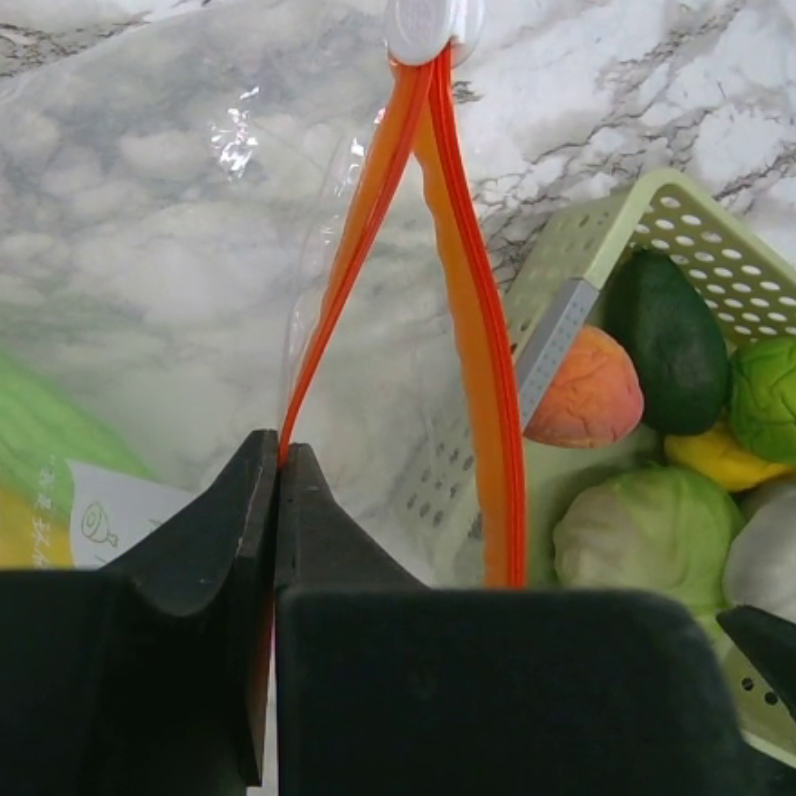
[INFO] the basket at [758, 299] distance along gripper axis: 7 inches
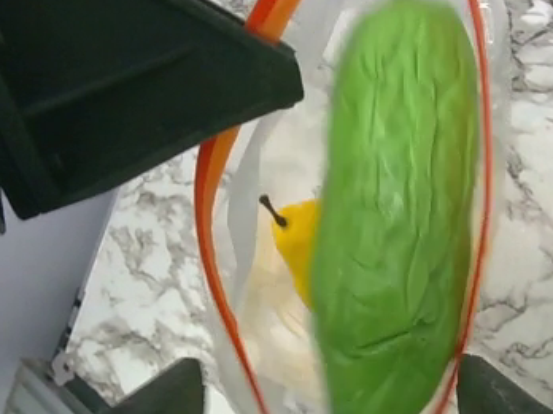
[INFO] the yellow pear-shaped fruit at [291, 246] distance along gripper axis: 6 inches
